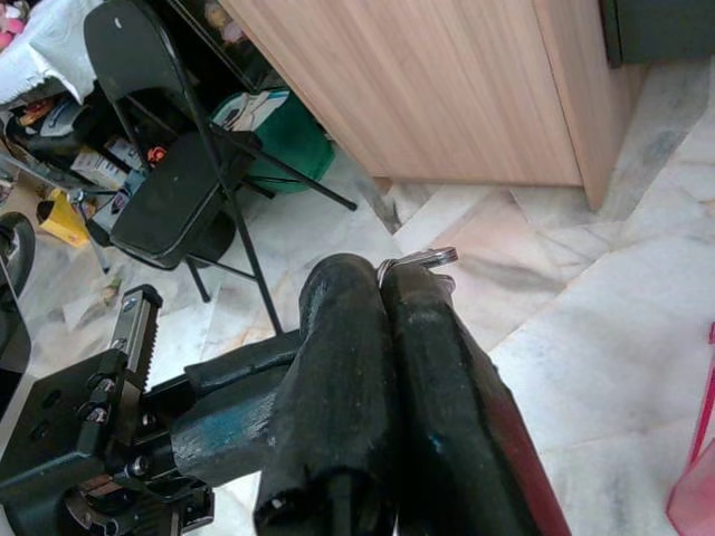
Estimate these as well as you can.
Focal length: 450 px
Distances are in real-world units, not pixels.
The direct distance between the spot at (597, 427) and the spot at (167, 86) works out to 1.083 m.
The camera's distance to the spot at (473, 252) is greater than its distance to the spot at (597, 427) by 0.303 m.
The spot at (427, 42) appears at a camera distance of 0.726 m.
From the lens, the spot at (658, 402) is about 0.721 m away.
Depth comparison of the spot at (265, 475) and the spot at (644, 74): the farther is the spot at (644, 74).
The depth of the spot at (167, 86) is 0.990 m.
